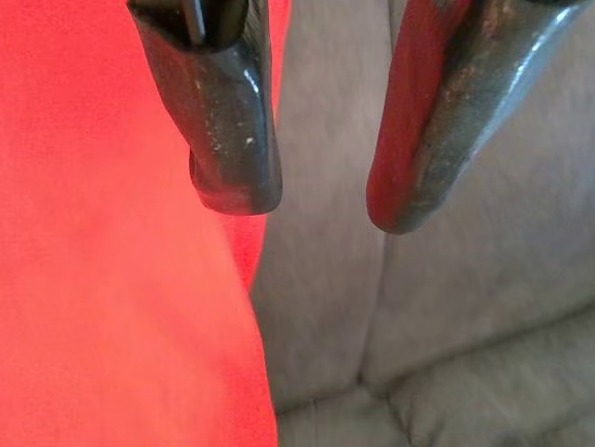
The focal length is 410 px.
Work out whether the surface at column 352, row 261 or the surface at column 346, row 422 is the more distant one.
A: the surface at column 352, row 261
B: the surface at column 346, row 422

B

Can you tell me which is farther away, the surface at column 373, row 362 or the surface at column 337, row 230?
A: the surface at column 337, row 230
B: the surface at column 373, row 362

B

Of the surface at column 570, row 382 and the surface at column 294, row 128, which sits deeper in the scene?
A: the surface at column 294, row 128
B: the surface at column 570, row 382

B

